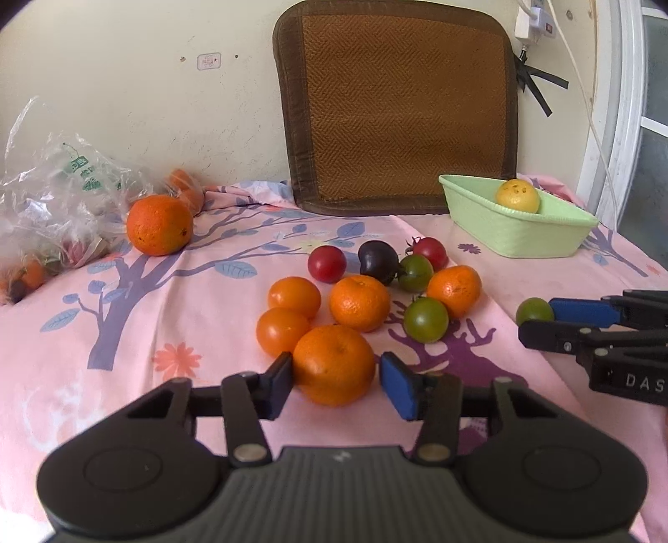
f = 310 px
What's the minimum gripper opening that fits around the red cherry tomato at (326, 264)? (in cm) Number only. 2.9
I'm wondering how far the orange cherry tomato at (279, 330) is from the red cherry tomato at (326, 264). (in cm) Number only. 8.0
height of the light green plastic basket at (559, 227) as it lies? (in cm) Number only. 5.5
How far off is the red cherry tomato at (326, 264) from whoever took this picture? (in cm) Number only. 22.8
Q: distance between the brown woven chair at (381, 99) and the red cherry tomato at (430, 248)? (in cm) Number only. 26.8
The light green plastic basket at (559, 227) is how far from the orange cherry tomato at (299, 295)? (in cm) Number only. 26.7
